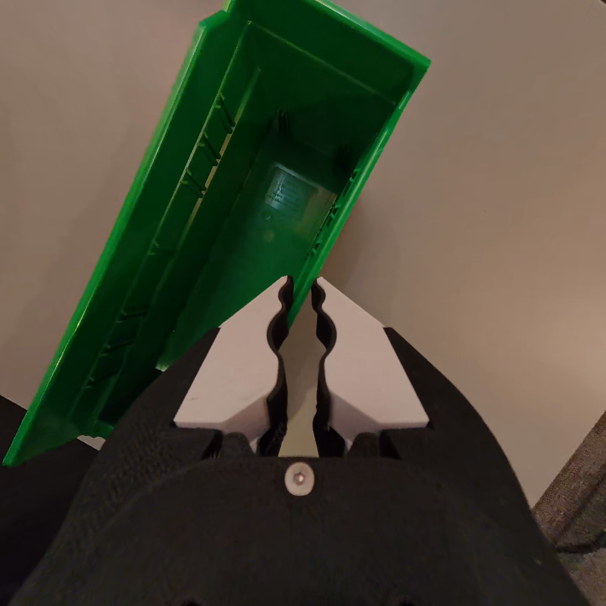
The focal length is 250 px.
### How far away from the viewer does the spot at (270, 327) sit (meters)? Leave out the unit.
0.09

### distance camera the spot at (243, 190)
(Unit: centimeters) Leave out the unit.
21

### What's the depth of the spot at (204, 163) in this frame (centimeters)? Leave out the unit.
16

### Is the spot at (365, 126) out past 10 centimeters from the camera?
yes

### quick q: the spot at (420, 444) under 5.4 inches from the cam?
yes

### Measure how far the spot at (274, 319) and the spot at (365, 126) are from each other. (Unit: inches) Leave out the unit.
6

